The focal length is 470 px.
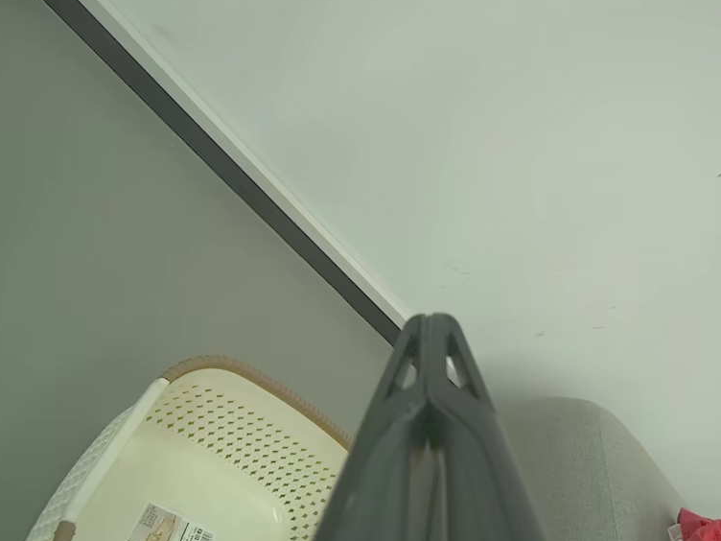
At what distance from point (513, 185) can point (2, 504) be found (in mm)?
627

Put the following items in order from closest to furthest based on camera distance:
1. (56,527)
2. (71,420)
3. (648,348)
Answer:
(56,527), (71,420), (648,348)

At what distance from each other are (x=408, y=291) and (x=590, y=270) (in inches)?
11.15

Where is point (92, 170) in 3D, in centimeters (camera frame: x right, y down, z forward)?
(-30.9, -11.6, 58.9)

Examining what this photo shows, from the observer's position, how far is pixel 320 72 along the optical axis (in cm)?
59.3

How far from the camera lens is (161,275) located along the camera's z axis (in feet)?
1.95

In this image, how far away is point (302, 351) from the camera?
699 millimetres

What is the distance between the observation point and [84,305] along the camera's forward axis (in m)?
0.51

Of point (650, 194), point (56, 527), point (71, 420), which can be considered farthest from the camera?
point (650, 194)

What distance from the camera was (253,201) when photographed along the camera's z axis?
0.72m

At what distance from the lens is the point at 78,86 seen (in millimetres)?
624

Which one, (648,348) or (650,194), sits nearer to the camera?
(650,194)

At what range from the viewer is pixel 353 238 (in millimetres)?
724

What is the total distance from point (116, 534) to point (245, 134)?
1.624 feet

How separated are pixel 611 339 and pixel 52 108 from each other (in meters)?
0.83

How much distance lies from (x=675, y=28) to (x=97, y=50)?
686mm

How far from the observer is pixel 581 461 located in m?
0.58

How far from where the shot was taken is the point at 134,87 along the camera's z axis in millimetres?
661

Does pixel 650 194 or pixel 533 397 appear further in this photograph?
pixel 533 397

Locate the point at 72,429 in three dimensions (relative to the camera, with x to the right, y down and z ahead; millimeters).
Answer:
(-270, 150, 454)

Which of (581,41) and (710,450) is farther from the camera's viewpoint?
(710,450)

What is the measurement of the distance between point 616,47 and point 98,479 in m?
0.62

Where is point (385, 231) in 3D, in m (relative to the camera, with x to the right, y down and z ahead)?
(0.041, -0.058, 0.701)
